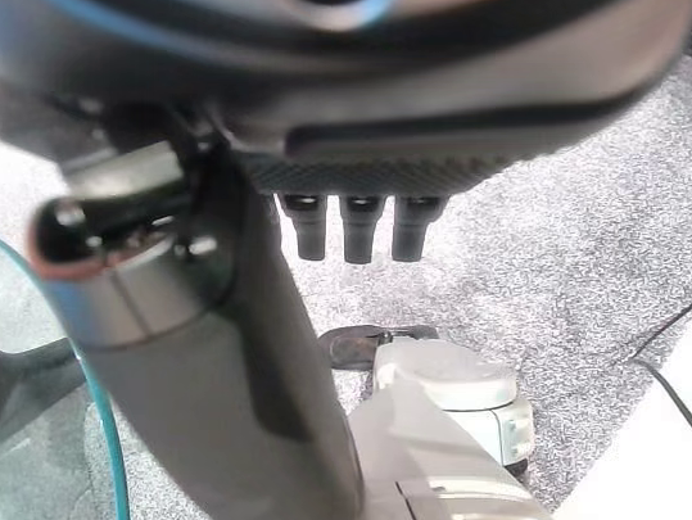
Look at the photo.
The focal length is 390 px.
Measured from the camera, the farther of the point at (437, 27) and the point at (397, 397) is the point at (397, 397).
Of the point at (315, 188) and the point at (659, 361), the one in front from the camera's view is the point at (315, 188).
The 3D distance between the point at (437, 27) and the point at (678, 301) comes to 71.7cm.
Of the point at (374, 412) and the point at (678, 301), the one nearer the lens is the point at (374, 412).
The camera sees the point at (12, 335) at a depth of 66.7cm.
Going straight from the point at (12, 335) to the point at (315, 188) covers 84.9cm.
